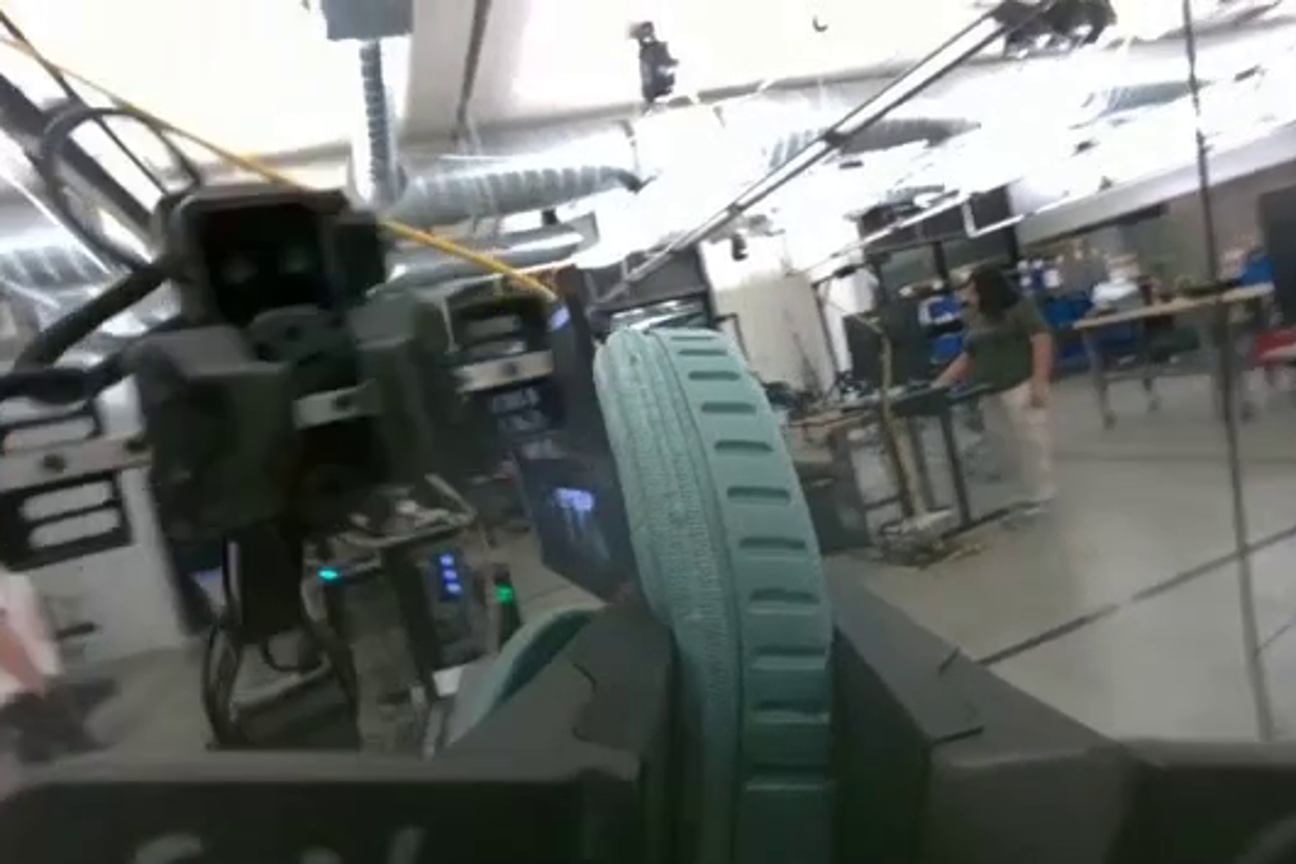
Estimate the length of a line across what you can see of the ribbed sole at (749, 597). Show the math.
Actual size ~ 1.8 cm
Edges: (657, 617), (824, 582)
Size in the image = sqrt((824 - 657)**2 + (617 - 582)**2) = 171 px
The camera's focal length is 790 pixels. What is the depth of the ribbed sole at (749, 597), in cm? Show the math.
Depth = focal length * actual size / size in the image = 790 * 1.8 / 171 = 8.3 cm
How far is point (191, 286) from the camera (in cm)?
26.6
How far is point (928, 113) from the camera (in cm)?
510.7
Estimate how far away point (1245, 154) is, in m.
4.911
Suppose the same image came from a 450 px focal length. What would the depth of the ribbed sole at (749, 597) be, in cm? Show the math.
Depth = focal length * actual size / size in the image = 450 * 1.8 / 171 = 4.7 cm
